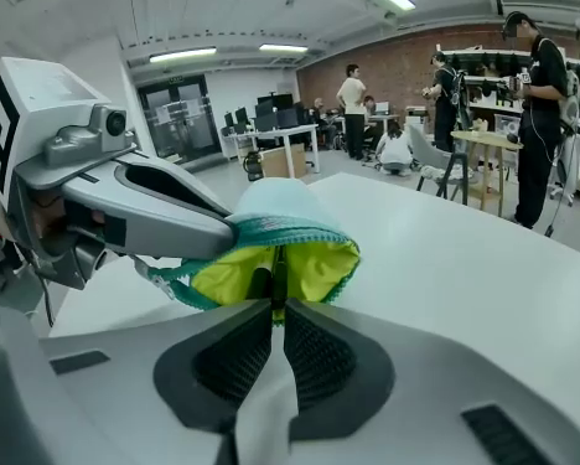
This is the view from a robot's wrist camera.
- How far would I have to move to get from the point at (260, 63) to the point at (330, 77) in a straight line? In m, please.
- Looks like 1.954 m.
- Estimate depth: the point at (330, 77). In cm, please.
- I'd say 398.1 cm.
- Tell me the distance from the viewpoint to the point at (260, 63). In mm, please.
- Estimated at 3855 mm.
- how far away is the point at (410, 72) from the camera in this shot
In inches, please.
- Roughly 102.5 in.
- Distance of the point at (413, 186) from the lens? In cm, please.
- Its depth is about 202.7 cm.
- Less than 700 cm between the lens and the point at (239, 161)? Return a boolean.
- True
